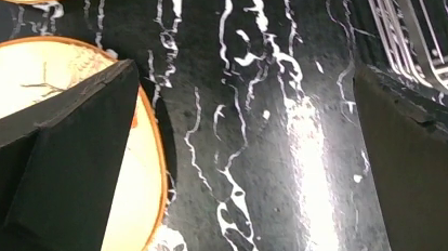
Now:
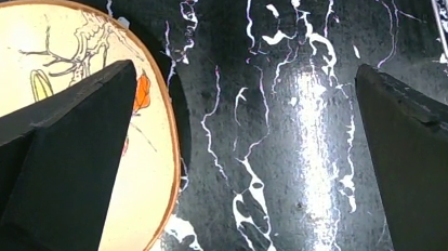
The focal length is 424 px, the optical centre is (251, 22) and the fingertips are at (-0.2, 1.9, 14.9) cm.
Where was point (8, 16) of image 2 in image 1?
[9, 54]
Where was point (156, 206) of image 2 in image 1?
[147, 217]
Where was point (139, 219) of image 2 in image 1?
[131, 231]
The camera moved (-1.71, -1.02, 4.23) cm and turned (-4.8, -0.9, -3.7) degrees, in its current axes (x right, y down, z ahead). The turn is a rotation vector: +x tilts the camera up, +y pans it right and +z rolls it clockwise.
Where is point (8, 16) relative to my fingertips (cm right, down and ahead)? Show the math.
Same point in image 1: (9, 54)
Lens distortion: small
With the camera's turn undone = (9, 54) rotated by (4.8, 0.9, 3.7) degrees = (18, 3)
Parallax in y = 3 − 16 = -13 px
Pixels from centre = 3 − 22 = -19 px
Depth = (focal length × move down − pixels from centre × move ahead) ÷ parallax = (424 × (-1.02) − (-19) × 4.23) ÷ (-13) = (-432.48 − (-80.37)) ÷ (-13) = -352.11 ÷ (-13) = 27.1 cm
Right of the camera ≈ -15.8 cm
Down from the camera ≈ -0.4 cm
From the fingertips = (right, down, depth) − fingertips = (-15.8, -0.4, 27.1) − (-0.2, 1.9, 14.9) = (-15.6, -2.3, 12.2) cm
Between the fingers? no
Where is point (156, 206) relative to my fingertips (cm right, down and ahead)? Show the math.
Same point in image 1: (147, 217)
Lens distortion: small
With the camera's turn undone = (147, 217) rotated by (4.8, 0.9, 3.7) degrees = (147, 168)
Parallax in y = 168 − 206 = -38 px
Pixels from centre = 168 − 22 = 146 px
Depth = (focal length × move down − pixels from centre × move ahead) ÷ parallax = (424 × (-1.02) − 146 × 4.23) ÷ (-38) = (-432.48 − 617.58) ÷ (-38) = -1050.06 ÷ (-38) = 27.6 cm
Right of the camera = (x − centre x) × depth ÷ focal length = (156 − 251) × 27.6 ÷ 424 = -6.2 cm
Down from the camera = (y − centre y) × depth ÷ focal length = (206 − 22) × 27.6 ÷ 424 = 12.0 cm
From the fingertips = (right, down, depth) − fingertips = (-6.2, 12.0, 27.6) − (-0.2, 1.9, 14.9) = (-6.0, 10.1, 12.7) cm
Between the fingers? no
